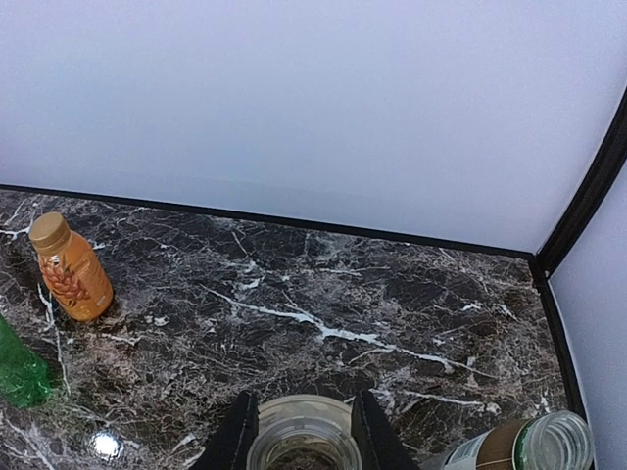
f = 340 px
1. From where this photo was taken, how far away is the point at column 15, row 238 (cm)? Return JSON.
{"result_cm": 38.6}
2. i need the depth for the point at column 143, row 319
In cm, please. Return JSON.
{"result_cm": 31.9}
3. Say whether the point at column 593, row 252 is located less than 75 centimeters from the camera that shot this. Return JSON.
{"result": true}
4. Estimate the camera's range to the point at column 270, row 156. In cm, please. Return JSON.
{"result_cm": 41.3}
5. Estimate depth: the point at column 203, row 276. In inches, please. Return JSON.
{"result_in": 14.5}
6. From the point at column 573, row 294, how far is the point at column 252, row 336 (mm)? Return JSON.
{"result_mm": 447}
